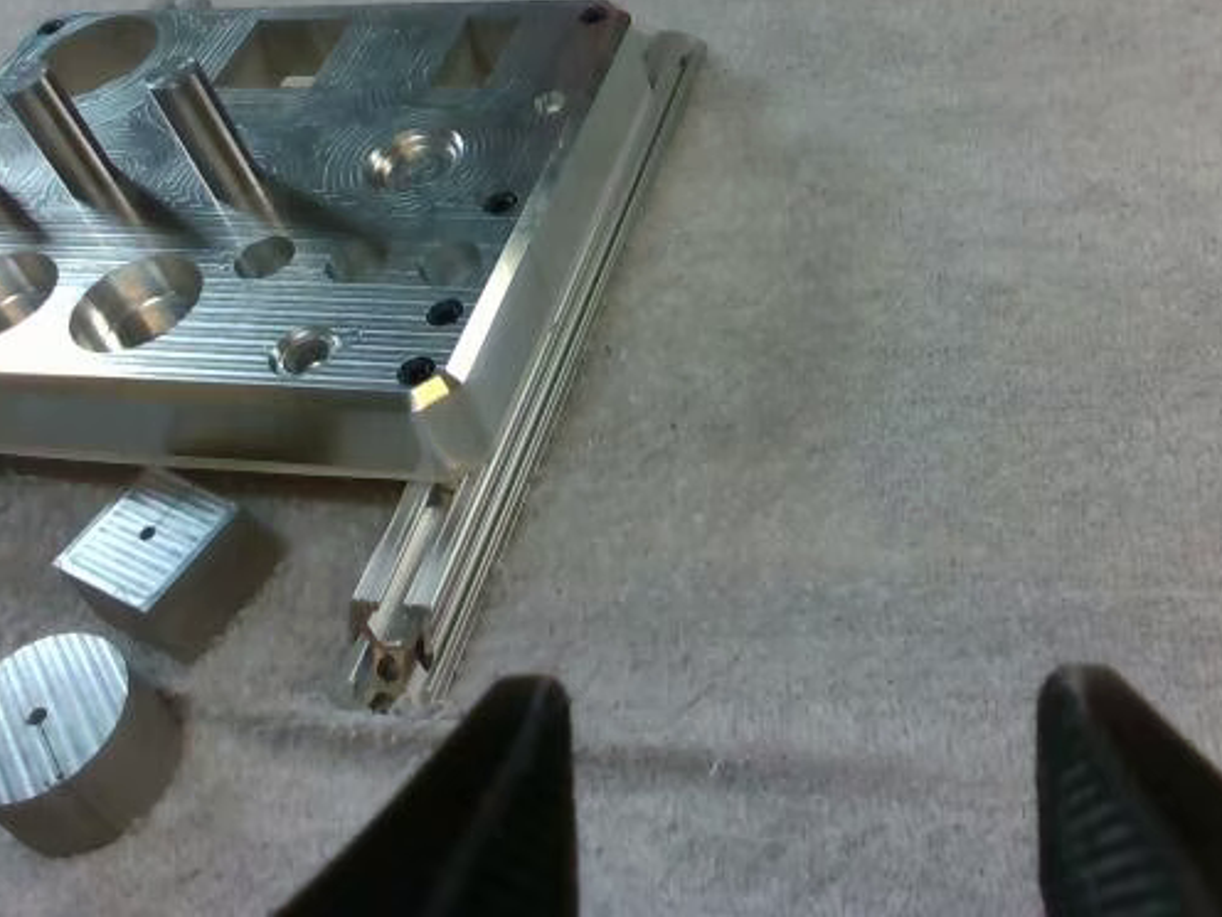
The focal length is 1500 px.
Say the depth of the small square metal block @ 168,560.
Approx. 0.417 metres
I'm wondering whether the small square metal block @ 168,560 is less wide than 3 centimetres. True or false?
False
